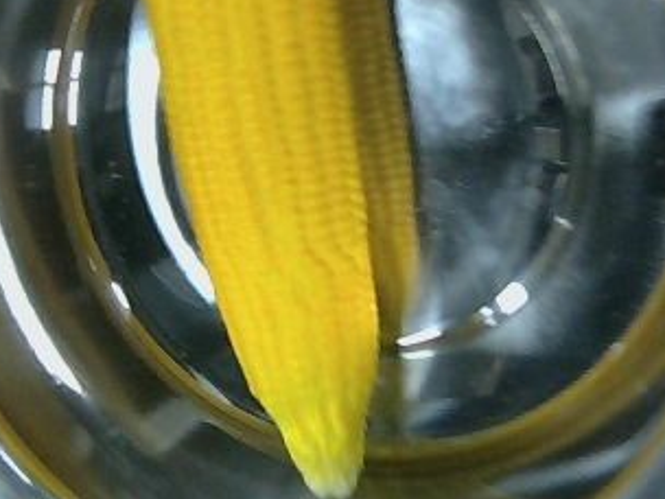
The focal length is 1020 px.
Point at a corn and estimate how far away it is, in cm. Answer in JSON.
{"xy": [267, 9], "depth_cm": 26.5}
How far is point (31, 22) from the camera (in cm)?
29.7
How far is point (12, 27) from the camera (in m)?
0.291
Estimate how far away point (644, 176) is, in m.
0.281
